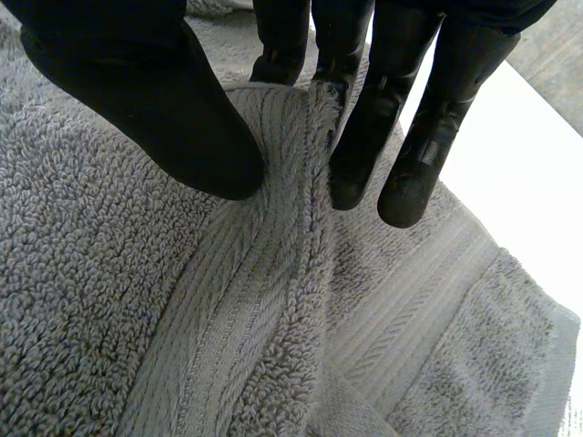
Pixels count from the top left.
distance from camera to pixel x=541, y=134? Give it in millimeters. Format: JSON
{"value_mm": 495}
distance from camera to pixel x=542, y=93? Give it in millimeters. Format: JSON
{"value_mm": 569}
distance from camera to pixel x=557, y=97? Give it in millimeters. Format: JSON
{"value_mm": 556}
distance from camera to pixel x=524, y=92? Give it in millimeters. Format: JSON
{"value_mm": 539}
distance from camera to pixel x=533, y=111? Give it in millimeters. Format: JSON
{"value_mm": 521}
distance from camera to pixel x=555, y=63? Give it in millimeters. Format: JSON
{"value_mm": 551}
